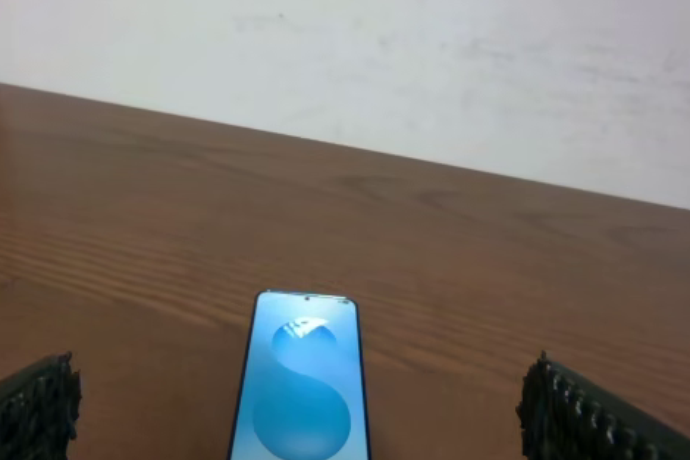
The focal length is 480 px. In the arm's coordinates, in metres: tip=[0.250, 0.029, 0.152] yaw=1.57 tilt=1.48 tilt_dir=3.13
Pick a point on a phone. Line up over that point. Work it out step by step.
Phone: at (303, 421)
Going straight down, the gripper lands: below the picture
Error right in the picture ~ 0.020 m
Error up in the picture ~ 0.103 m
Picture right, in the arm's axes = (cos(yaw), sin(yaw)) = (cos(1.57), sin(1.57)) = (0.001, 1.000)
Picture up, in the arm's axes = (-sin(yaw), cos(yaw)) = (-1.000, 0.001)
Move = error right * picture right + error up * picture up = 0.020 * (0.001, 1.000) + 0.103 * (-1.000, 0.001) = (-0.103, 0.020) m
Goal = tip + move = (0.250, 0.029) + (-0.103, 0.020) = (0.147, 0.049) m
Length of the move = sqrt((-0.103)**2 + 0.020**2) = 0.105 m
Lined up to begin with (within 0.02 m)? 0.105 >= 0.02, so no
